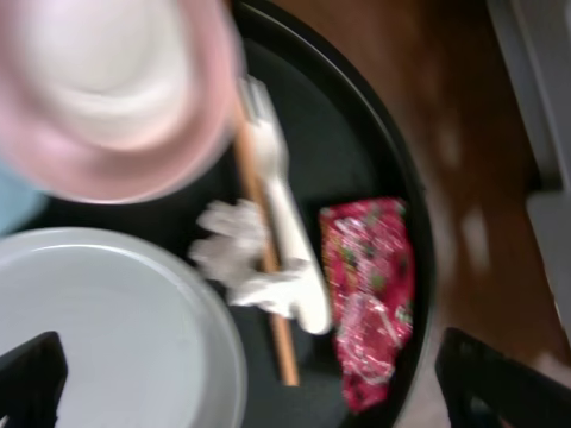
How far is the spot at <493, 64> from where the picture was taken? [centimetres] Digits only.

28.6

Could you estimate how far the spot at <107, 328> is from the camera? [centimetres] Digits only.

21.7

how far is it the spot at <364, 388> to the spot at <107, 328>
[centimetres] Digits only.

16.6

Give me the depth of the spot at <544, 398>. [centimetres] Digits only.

6.6

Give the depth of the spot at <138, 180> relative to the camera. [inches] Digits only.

7.1

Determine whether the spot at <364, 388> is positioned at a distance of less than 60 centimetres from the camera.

Yes

